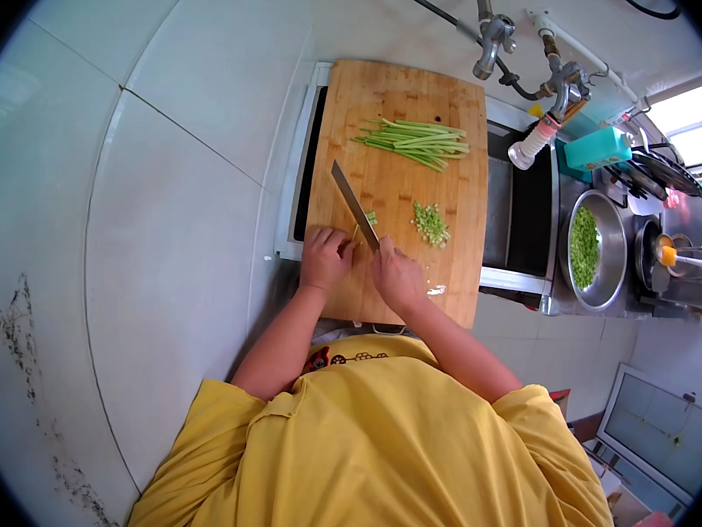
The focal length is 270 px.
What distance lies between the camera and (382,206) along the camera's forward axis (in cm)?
50.1

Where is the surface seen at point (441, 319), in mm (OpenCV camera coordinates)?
(129, 80, 364)

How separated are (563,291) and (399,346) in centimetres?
49.7

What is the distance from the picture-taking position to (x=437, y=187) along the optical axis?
1.647ft

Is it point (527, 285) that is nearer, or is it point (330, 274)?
point (330, 274)

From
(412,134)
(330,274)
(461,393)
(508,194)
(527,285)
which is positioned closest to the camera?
(461,393)

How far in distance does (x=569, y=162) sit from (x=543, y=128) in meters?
0.404

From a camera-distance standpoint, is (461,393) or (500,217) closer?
(461,393)

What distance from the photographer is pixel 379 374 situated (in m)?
0.317

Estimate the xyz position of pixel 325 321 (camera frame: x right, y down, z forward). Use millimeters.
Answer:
(-58, 132, 600)

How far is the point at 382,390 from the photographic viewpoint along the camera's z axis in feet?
0.919

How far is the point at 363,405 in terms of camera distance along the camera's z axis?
10.31 inches

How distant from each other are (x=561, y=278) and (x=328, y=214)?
23.55 inches

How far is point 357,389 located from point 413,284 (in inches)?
6.75

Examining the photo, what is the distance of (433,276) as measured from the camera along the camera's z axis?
0.514 metres

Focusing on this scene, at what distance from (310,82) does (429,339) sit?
568mm

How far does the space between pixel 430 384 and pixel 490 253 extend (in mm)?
586

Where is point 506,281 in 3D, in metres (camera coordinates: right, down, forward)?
(0.354, 0.041, 0.541)

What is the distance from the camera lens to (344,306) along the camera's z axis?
0.509 meters

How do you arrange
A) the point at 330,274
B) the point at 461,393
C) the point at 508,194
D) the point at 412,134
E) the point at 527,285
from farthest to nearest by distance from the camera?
the point at 508,194
the point at 527,285
the point at 412,134
the point at 330,274
the point at 461,393

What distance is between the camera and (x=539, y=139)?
11.48 inches

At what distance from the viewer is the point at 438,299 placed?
0.512 m
